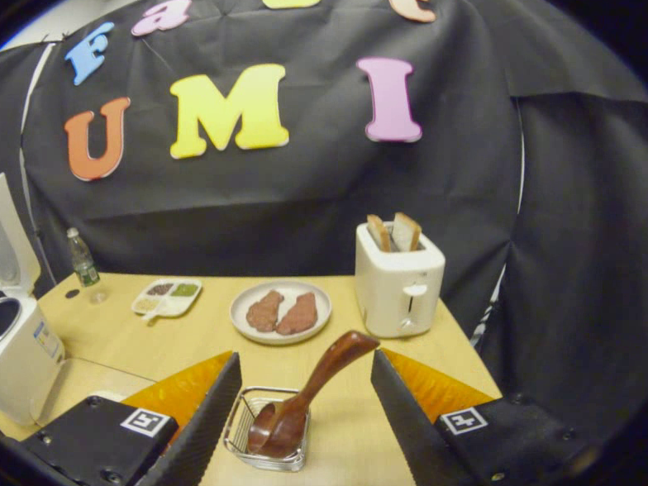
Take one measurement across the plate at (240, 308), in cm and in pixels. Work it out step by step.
Actual size ≈ 19.9 cm
Edge pixels: (231, 312), (331, 312)
Apparent size = 331 - 231 = 100 px
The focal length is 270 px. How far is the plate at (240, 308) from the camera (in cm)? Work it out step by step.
Distance = focal length × actual size / apparent size = 270 × 19.9 / 100 = 53.7 cm
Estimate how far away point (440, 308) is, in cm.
47.8
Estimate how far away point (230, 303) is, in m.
0.565
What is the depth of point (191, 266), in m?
0.798
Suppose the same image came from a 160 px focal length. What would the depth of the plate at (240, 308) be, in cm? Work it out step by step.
Distance = focal length × actual size / apparent size = 160 × 19.9 / 100 = 31.8 cm
